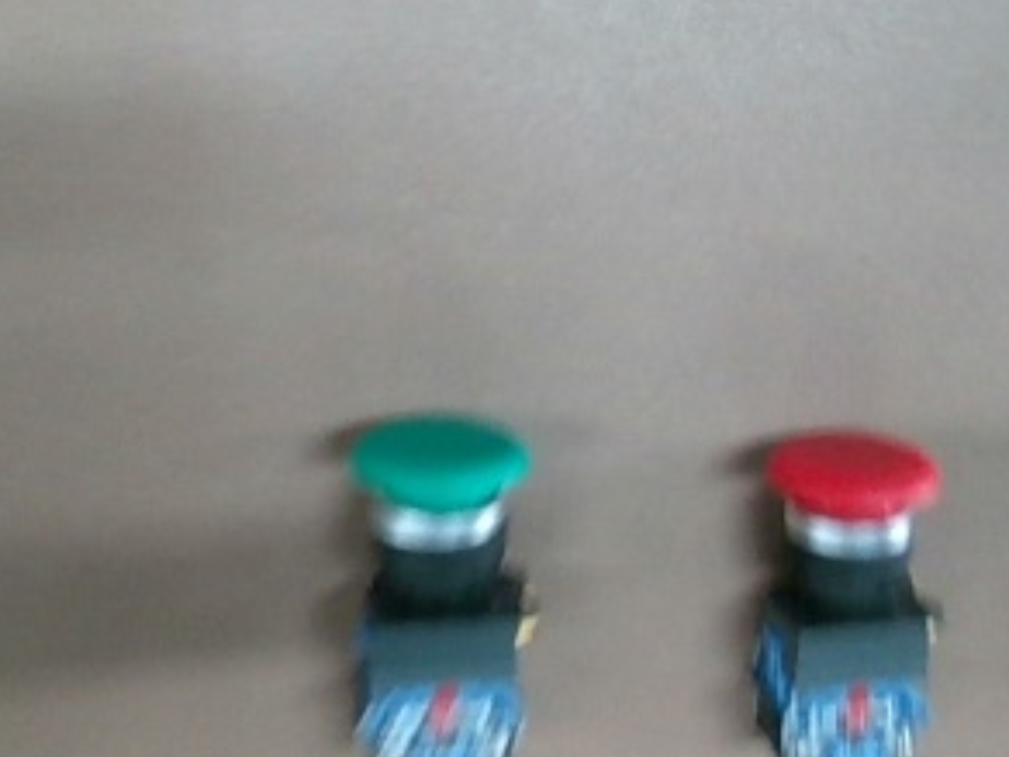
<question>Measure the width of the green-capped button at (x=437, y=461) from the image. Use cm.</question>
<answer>3.8cm</answer>
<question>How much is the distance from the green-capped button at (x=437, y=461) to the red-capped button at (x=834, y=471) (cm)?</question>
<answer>9.0cm</answer>
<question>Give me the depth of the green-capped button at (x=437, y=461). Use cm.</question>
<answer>27.9cm</answer>
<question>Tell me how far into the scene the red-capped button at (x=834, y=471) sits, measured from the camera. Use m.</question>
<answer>0.299m</answer>
